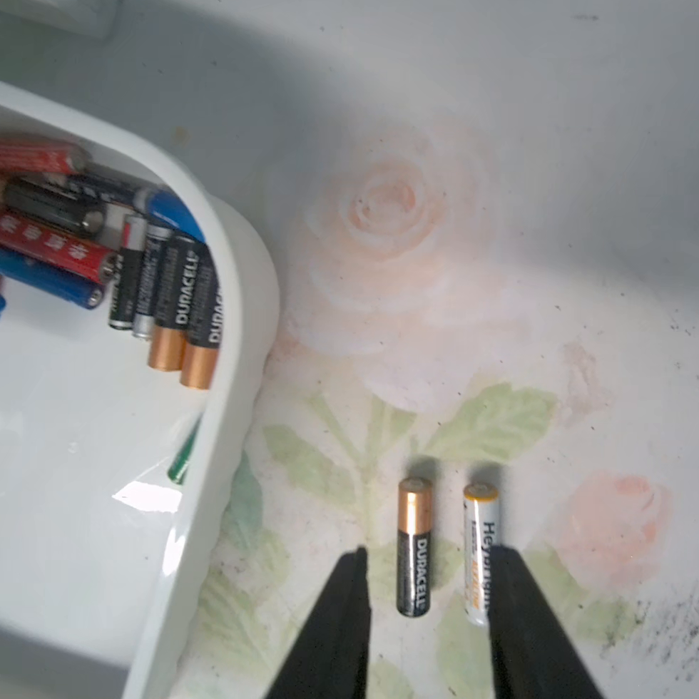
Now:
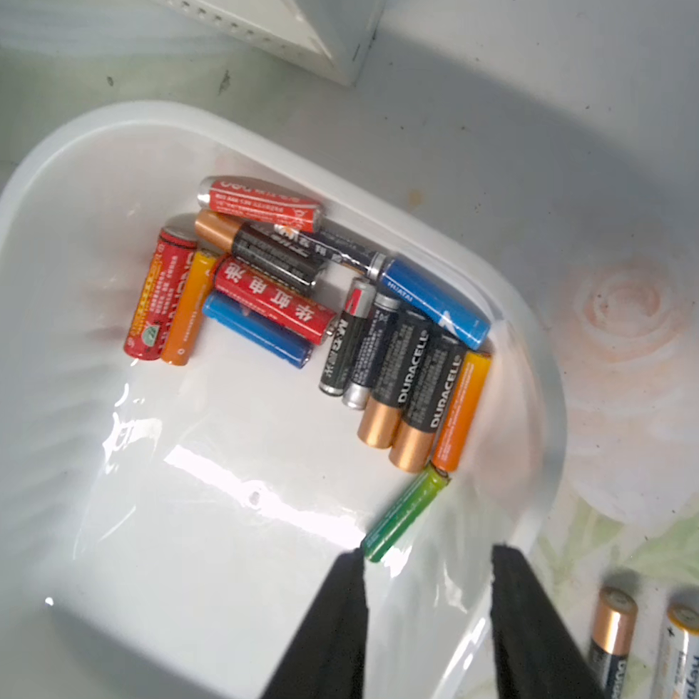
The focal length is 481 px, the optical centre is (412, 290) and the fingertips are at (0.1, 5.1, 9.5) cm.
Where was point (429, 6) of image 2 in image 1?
out of view
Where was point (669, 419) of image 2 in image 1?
[441, 306]
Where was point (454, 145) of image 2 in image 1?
[208, 82]
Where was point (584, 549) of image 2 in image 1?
[385, 444]
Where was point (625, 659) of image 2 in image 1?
[429, 539]
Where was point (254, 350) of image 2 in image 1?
[45, 298]
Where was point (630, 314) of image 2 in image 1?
[390, 213]
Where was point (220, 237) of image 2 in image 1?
out of view
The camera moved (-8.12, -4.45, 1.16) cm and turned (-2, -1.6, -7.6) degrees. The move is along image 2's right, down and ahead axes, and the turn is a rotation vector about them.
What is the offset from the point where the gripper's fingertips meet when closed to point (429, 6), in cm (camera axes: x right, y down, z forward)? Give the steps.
In image 1: out of view, so can't triangulate
Estimated depth: about 17.9 cm
Right of the camera: about 0.6 cm
Down from the camera: about -9.9 cm
From the fingertips = (right, down, depth) - fingertips = (0.6, -9.9, 17.9) - (0.1, 5.1, 9.5) = (0.5, -15.0, 8.4) cm
Between the fingers? no
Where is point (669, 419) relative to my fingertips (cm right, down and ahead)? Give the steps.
In image 1: (441, 306)
Lens distortion: small
Corrected for the turn = (441, 306) rotated by (2, 1.6, 7.6) degrees = (453, 294)
Shift in x = 453 - 669 = -216 px
Pixels from centre = 453 - 412 = 41 px
Depth = (focal length * move right - pixels from centre * move ahead) / shift = (481 * (-8.12) - 41 * 1.16) / (-216) = (-3905.72 - 47.56) / (-216) = -3953.28 / (-216) = 18.3 cm
Right of the camera: about 9.8 cm
Down from the camera: about 4.5 cm
From the fingertips = (right, down, depth) - fingertips = (9.8, 4.5, 18.3) - (0.1, 5.1, 9.5) = (9.7, -0.6, 8.8) cm
Between the fingers? no
